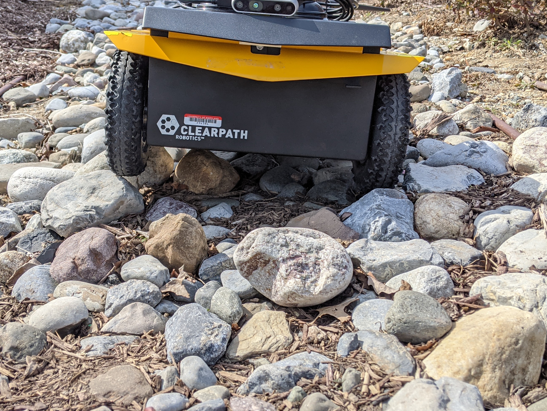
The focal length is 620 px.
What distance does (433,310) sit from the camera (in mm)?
1945

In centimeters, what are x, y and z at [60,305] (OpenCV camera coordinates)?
(-71, 33, 202)

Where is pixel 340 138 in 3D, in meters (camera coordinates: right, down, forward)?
(0.29, -0.29, 2.65)

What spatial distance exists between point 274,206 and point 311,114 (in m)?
0.53

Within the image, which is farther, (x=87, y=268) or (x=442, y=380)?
(x=87, y=268)

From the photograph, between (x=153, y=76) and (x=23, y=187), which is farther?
(x=23, y=187)

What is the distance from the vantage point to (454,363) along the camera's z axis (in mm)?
1785

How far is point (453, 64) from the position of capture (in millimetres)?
5472

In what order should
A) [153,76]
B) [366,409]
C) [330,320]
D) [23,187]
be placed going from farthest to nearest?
[23,187] > [153,76] > [330,320] > [366,409]

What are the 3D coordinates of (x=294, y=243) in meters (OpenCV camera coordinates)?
(0.07, 0.13, 2.16)

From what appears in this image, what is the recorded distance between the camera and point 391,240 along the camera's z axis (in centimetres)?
251

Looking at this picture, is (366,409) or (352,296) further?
(352,296)

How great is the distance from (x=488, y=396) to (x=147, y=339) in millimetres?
1011

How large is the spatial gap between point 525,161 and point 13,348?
2.50m

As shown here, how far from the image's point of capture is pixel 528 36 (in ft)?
18.3

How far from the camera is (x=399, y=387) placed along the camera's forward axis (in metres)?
1.75

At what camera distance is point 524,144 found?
3210 mm

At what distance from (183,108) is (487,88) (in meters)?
3.06

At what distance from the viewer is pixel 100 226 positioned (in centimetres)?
260

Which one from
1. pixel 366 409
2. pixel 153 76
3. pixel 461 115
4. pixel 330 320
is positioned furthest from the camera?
pixel 461 115

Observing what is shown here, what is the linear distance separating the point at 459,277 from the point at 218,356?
95 cm

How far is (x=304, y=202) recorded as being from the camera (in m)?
3.00

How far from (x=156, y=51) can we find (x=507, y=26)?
4.41m
